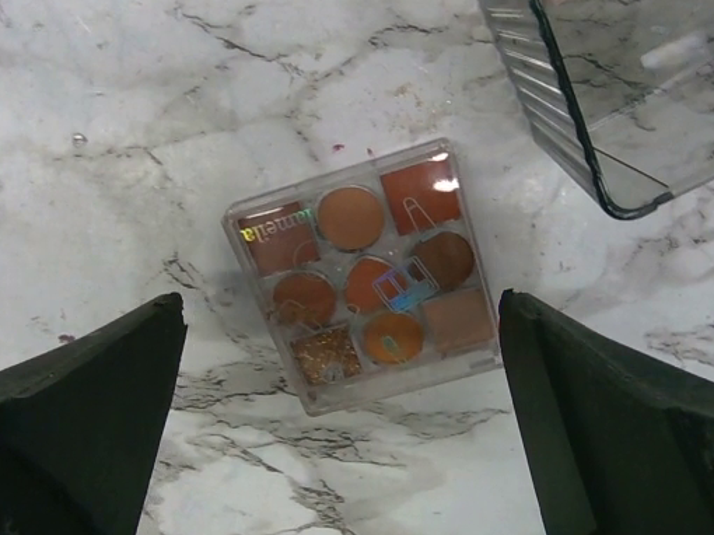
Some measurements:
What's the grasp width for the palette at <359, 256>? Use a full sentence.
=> The real-world width of the palette at <359, 256> is close to 67 mm.
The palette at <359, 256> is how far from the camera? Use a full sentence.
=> The palette at <359, 256> is at a depth of 158 mm.
